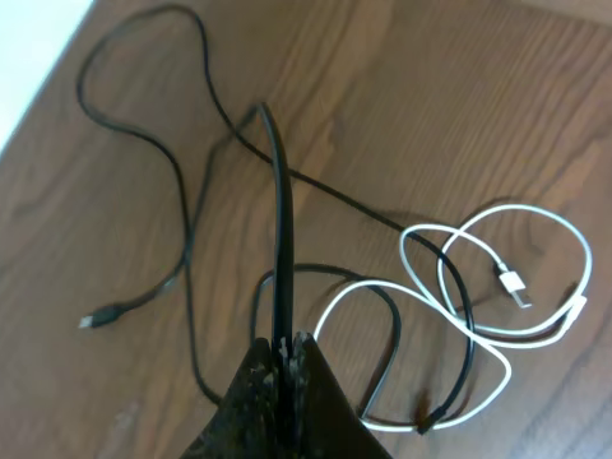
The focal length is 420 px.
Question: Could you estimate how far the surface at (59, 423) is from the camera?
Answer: 366 millimeters.

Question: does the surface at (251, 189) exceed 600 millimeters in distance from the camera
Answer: Nope.

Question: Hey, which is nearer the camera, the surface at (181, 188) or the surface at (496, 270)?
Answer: The surface at (496, 270).

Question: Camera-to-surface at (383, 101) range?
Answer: 368 millimeters.

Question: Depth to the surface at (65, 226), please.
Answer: 411 millimeters.

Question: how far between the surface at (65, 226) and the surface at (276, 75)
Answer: 265 millimeters.

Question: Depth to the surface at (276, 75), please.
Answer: 397 millimeters.

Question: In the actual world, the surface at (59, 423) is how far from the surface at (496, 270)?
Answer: 404 millimeters.

